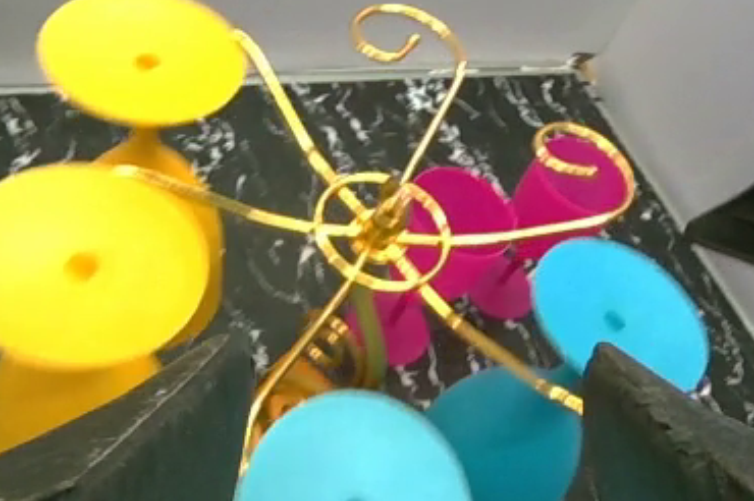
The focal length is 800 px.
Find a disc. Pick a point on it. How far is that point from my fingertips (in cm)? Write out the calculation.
Where the fingertips would meet: at (413, 355), depth ~ 14.9 cm
Disc: at (141, 56), depth ~ 30.2 cm
Forward = object depth - fingertip depth = 30.2 - 14.9 = 15.3 cm
Right of the fingertips ~ -10.5 cm
Down from the fingertips ~ -9.4 cm
Total distance = sqrt(forward**2 + right**2 + down**2) = sqrt(15.3**2 + (-10.5)**2 + (-9.4)**2) = 20.8 cm
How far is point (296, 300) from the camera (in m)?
0.672
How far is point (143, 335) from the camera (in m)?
0.235
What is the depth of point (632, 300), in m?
0.319
